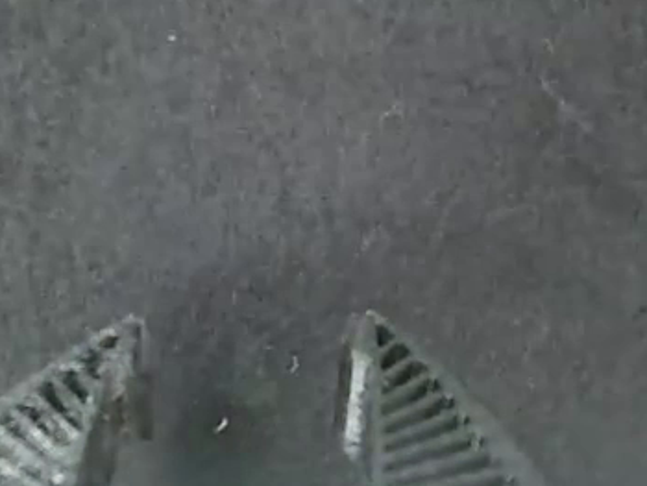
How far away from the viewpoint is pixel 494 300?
169 mm

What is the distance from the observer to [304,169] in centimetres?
16.3

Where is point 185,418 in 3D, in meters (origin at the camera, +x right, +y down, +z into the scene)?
(-0.026, 0.033, 0.157)

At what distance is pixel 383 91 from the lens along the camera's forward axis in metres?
0.166

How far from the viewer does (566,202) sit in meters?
0.172

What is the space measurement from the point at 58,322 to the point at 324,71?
71 mm

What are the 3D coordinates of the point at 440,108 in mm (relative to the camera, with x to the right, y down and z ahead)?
(23, -26, 168)

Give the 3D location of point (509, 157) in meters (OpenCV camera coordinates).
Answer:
(0.036, -0.017, 0.170)

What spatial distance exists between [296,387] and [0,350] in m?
0.057

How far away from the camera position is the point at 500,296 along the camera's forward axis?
6.65 inches

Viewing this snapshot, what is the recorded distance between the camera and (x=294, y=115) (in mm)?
163

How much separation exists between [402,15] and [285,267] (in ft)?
0.178

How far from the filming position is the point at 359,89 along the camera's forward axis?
0.543 feet

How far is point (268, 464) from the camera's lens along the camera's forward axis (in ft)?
0.523

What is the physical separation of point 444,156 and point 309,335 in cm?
4.4

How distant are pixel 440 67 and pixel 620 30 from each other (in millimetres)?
37

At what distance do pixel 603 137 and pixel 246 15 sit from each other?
0.243 feet

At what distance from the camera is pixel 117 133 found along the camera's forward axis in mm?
157
